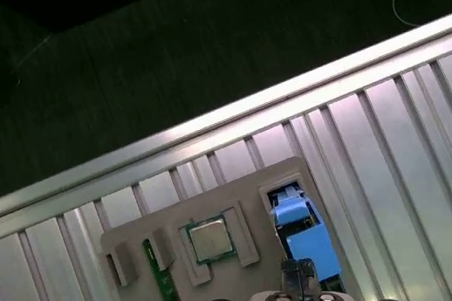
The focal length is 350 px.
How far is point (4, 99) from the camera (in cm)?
116.0
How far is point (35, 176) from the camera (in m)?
1.145
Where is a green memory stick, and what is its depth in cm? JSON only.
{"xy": [164, 279], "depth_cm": 30.2}
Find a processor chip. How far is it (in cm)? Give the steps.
Position in the image: (208, 236)
Edge pixels: (204, 221), (216, 259)
Size in pixels = sqrt((216 - 204)^2 + (259 - 221)^2) = 40 px
Actual size: about 3.6 cm
Depth = focal length * actual size / size in pixels = 350 * 3.6 / 40 = 31.5 cm
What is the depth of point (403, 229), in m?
0.327
